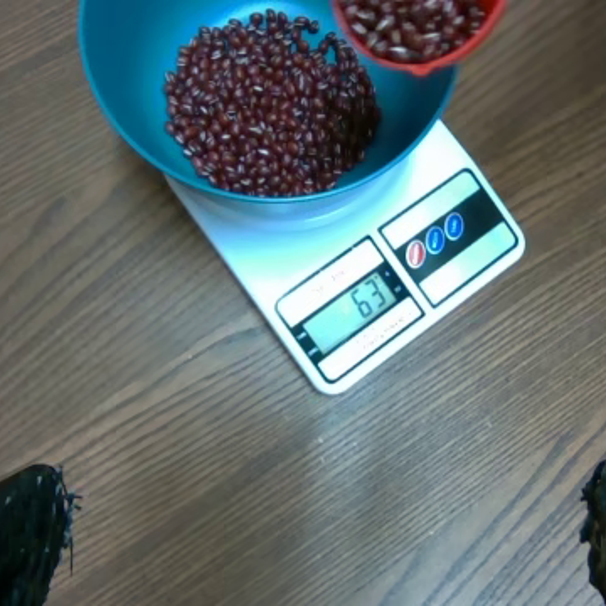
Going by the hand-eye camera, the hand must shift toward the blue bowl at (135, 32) up.
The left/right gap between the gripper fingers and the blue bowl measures 96mm to the left.
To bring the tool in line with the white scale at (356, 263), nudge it right.
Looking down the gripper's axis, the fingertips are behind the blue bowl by 223mm.
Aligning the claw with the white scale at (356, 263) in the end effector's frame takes 12mm to the right and 42mm down.
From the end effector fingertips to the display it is 210mm.
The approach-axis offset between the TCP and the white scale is 214mm.
